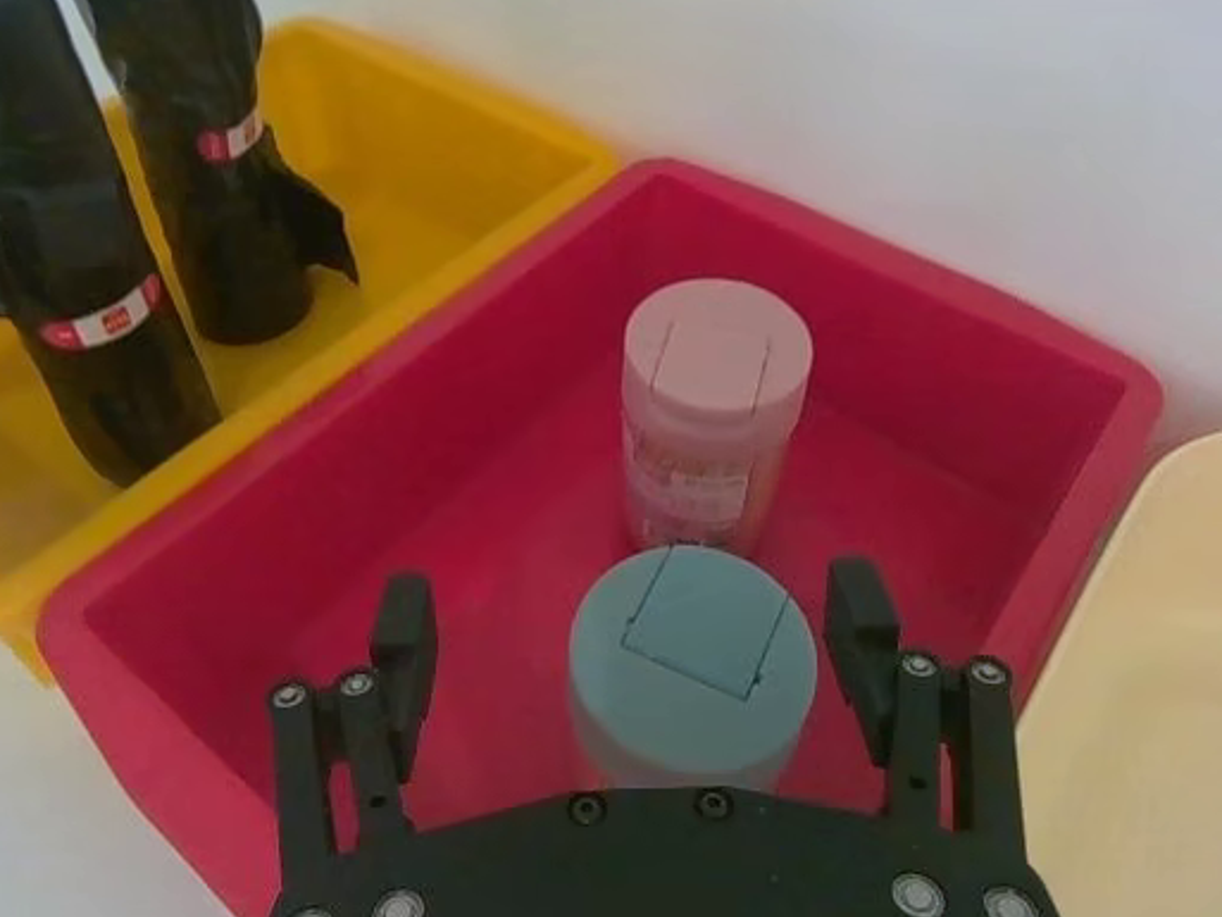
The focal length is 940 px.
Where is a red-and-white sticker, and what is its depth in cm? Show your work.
Position in the image: (103, 327)
Opposite edges: (53, 345), (163, 293)
Size in pixels = sqrt((163 - 53)**2 + (345 - 293)**2) = 122 px
Actual size ~ 3.2 cm
Depth = focal length * actual size / size in pixels = 940 * 3.2 / 122 = 24.7 cm
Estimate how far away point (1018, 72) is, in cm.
24.9
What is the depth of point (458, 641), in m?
0.28
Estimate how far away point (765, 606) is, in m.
0.19
